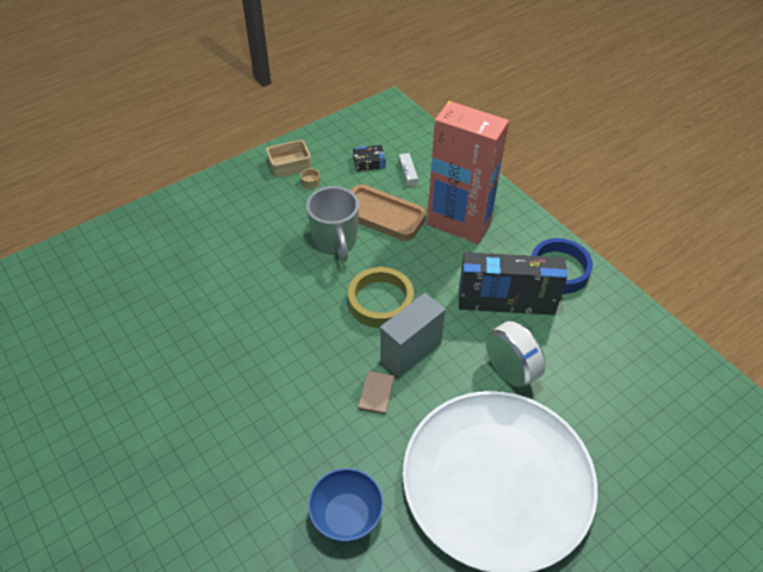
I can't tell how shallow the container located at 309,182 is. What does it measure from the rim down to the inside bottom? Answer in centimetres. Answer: roughly 1.3 centimetres
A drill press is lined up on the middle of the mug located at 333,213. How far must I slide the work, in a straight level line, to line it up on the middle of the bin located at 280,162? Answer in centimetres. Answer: roughly 19.1 centimetres
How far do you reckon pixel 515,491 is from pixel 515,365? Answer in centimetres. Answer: roughly 15.7 centimetres
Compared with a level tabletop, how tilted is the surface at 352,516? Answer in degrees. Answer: roughly 0 deg
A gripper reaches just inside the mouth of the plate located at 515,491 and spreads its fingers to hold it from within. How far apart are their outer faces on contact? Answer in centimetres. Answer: roughly 22.4 centimetres
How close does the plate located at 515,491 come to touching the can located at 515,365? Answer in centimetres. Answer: roughly 1.3 centimetres
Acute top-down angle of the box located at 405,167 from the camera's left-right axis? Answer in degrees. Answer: roughly 78 deg
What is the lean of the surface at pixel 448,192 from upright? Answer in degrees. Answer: roughly 0 deg
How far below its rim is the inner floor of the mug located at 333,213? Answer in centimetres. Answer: roughly 7.3 centimetres
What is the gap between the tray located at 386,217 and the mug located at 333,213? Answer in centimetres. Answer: roughly 1.0 centimetres
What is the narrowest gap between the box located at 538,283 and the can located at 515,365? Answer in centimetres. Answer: roughly 5.9 centimetres
